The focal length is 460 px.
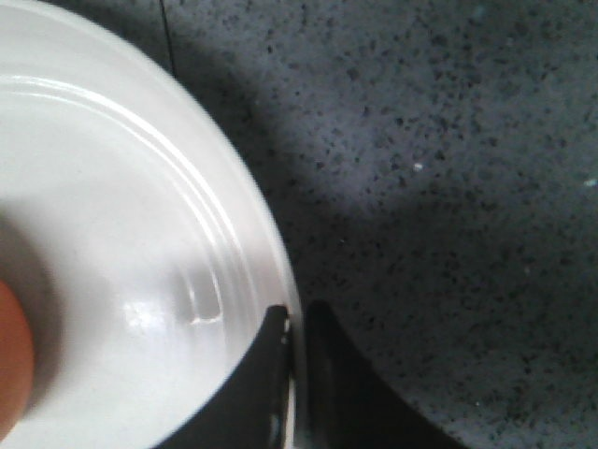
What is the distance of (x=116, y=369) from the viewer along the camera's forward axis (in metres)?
0.146

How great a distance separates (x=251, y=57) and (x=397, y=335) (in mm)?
95

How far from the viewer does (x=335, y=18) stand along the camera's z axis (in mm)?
136

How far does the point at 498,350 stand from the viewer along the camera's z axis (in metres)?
0.136

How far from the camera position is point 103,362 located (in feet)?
0.480

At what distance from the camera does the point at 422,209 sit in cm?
13.6

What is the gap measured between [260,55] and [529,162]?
8.4cm

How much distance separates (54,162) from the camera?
141 millimetres

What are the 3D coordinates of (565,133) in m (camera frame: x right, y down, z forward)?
(0.075, -0.022, 0.129)

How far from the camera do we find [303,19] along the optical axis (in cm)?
13.7

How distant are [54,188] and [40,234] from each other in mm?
15

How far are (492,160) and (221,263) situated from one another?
8.4 cm

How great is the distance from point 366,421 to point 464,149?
9.1 centimetres

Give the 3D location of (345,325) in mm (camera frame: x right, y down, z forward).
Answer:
(15, 35, 142)

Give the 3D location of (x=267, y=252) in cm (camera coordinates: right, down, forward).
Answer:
(-0.8, 1.1, 13.2)

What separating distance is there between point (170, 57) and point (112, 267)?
6.7cm

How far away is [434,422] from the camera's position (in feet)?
0.459

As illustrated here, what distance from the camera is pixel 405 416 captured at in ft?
0.221
